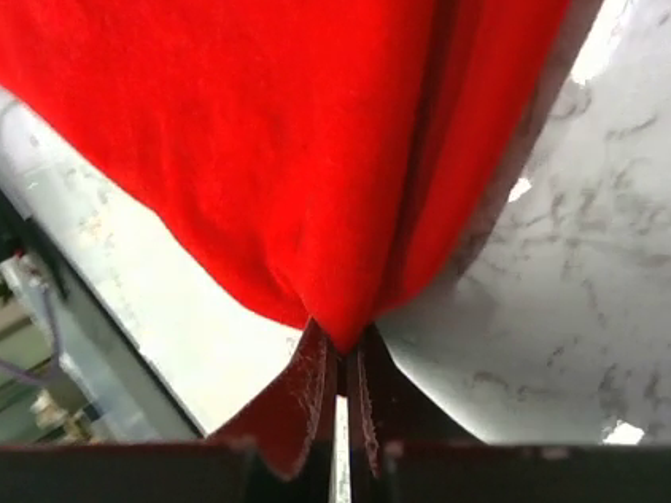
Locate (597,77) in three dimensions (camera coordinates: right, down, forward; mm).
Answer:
(31, -21, 73)

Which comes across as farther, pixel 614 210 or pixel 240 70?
pixel 240 70

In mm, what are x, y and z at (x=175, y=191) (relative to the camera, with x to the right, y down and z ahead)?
(-41, -15, 161)

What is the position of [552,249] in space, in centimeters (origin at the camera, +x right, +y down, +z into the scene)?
(3.3, 0.0, 9.2)

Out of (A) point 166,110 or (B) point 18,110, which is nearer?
(A) point 166,110

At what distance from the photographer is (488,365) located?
0.12 metres

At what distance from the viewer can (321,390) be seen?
9.7 cm

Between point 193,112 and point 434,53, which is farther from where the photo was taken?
point 193,112

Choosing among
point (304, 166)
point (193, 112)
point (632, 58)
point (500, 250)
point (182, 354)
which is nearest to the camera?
point (632, 58)

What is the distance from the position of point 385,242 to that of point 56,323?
2.172 feet

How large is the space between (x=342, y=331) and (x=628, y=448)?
0.09m

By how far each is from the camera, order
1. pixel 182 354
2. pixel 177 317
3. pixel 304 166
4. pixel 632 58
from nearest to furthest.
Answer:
1. pixel 632 58
2. pixel 304 166
3. pixel 177 317
4. pixel 182 354

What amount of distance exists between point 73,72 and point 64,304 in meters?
0.47

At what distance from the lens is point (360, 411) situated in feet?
0.30

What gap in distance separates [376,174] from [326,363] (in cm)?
3.5

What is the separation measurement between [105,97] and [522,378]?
0.12 metres

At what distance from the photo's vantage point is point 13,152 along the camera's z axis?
16.81 inches

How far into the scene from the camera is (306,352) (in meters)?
0.12

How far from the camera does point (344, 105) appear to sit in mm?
93

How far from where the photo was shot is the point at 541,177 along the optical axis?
0.285ft

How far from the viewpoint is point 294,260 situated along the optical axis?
0.433 feet

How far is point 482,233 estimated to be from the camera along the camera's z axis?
0.10 metres

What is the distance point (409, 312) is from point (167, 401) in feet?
1.18
